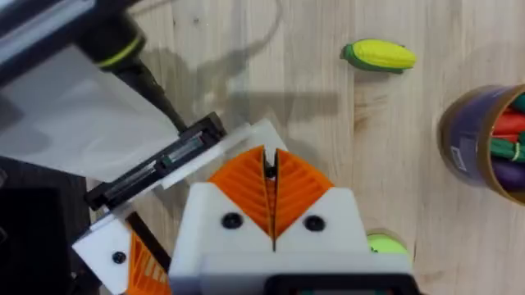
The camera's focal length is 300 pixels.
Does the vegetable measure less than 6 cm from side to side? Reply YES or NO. YES
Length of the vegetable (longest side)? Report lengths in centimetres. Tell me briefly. I make the vegetable about 9.1 cm.
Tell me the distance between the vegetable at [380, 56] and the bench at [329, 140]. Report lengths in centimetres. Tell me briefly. That's roughly 12.2 cm.
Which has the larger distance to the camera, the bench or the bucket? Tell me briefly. That's the bench.
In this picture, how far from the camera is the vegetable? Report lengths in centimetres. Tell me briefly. Around 36.2 cm.
